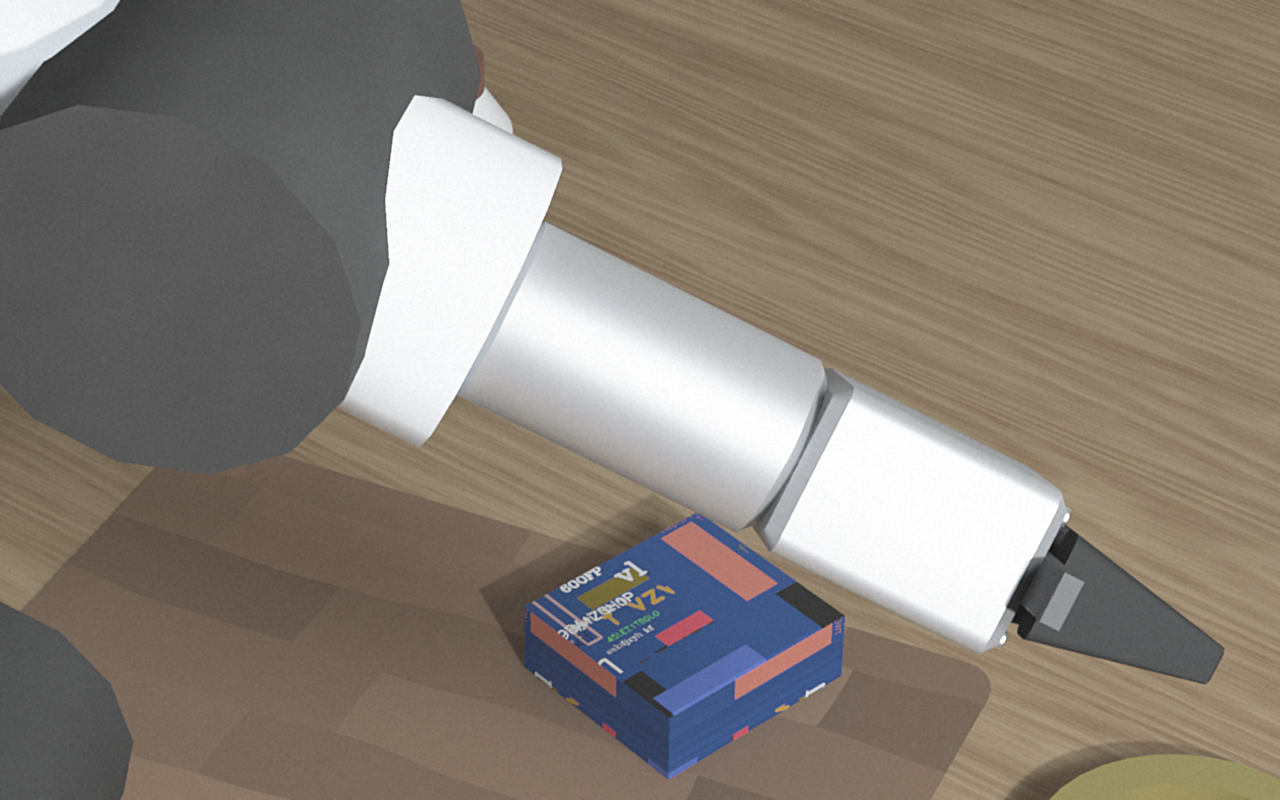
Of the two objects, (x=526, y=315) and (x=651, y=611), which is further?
(x=651, y=611)

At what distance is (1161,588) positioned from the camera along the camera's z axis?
123.0 cm

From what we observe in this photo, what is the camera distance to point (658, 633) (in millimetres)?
1162

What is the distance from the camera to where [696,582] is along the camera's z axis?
118.3 centimetres

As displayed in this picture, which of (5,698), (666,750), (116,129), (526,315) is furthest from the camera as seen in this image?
(666,750)

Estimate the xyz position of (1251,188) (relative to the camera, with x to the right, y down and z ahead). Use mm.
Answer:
(253, -88, 1437)

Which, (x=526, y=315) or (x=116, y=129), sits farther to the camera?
(x=526, y=315)

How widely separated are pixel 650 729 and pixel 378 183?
1.343 feet

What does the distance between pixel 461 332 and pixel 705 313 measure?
6.4 centimetres

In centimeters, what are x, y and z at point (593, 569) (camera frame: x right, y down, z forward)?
(-1.6, 5.8, 118.8)

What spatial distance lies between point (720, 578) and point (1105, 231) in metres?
0.306

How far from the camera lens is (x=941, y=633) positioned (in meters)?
0.806

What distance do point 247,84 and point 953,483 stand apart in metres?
0.186

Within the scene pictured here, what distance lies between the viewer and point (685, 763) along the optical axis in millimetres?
1147

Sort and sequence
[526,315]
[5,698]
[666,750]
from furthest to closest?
[666,750], [5,698], [526,315]

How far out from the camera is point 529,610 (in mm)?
1171

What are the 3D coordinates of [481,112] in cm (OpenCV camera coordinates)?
(-6.0, -10.9, 132.0)

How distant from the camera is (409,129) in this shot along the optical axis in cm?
78.2

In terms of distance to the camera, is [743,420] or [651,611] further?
[651,611]

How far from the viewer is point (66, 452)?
128.7cm

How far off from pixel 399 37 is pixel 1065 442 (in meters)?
0.555

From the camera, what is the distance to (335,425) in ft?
4.270

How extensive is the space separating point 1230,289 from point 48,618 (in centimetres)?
48.7
